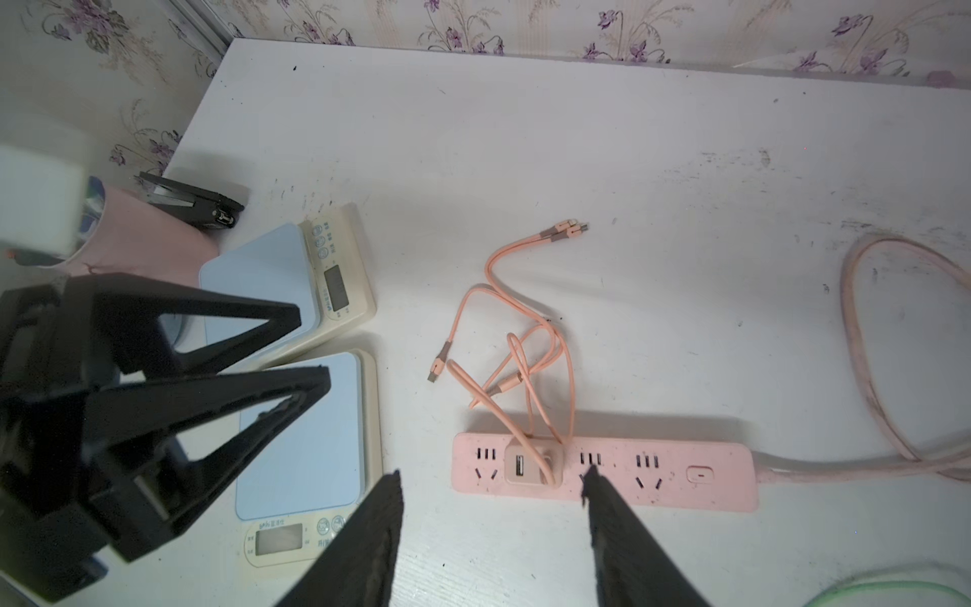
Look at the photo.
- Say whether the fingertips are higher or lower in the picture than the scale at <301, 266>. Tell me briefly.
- In the picture, the fingertips appear lower than the scale at <301, 266>.
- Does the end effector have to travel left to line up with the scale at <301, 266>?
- yep
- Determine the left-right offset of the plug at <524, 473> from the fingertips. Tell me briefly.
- Roughly 2.6 cm right for the plug at <524, 473>.
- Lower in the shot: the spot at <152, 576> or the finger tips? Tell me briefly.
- In the shot, the spot at <152, 576> appears lower than the finger tips.
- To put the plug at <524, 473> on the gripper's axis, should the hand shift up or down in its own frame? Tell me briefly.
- It's down.
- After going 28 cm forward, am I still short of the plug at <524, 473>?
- nope
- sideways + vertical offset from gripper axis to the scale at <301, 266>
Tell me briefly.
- Shift 20.0 cm left and 4.1 cm down.
